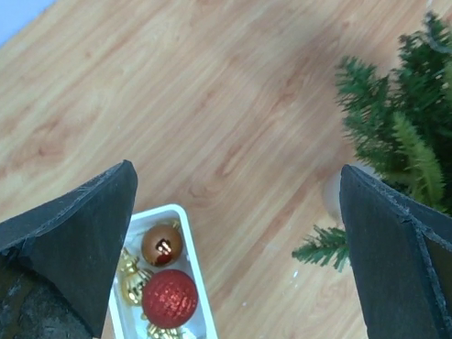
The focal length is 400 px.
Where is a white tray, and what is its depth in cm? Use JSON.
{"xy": [130, 324], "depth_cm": 42.5}
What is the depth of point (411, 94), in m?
0.235
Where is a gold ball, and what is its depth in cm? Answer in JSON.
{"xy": [162, 241], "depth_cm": 43.9}
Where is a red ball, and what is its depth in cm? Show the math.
Position in the image: (170, 297)
Edges: (142, 299), (197, 299)
Size in pixels = 197 - 142 = 55 px
True size ≈ 5.5 cm
Depth = focal length · true size / size in pixels = 400 · 5.5 / 55 = 40.0 cm
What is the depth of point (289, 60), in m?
0.557
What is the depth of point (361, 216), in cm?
12.4
